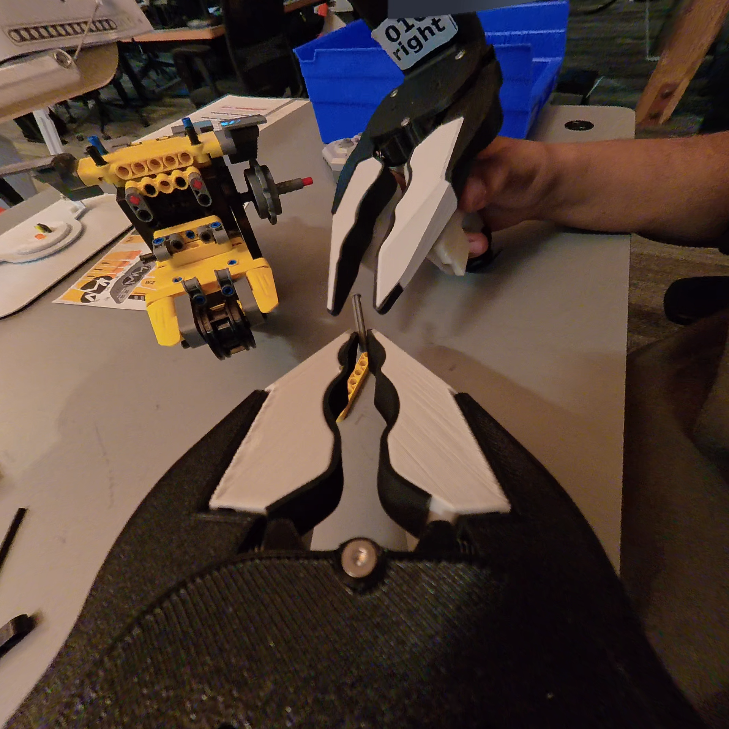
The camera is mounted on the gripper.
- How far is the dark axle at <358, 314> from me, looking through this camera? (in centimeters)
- ~15.4 cm.
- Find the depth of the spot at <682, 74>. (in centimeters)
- ~175.0 cm.
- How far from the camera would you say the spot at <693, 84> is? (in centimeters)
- ~226.2 cm.
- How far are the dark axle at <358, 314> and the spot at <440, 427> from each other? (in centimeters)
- ~8.6 cm.
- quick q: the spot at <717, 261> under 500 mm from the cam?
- No.
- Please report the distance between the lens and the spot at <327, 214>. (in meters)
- ~0.345 m.
